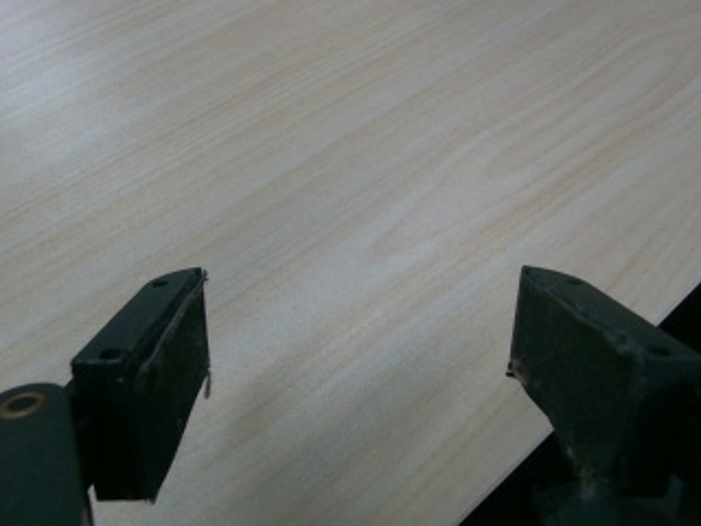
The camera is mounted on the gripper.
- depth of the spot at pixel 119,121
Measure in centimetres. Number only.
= 17.0
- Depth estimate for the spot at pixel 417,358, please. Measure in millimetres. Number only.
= 132
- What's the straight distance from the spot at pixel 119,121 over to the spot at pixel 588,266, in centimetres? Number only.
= 16.7
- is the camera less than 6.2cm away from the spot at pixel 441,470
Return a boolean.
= False
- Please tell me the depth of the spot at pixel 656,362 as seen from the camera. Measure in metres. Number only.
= 0.067
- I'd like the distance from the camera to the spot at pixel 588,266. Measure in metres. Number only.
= 0.147
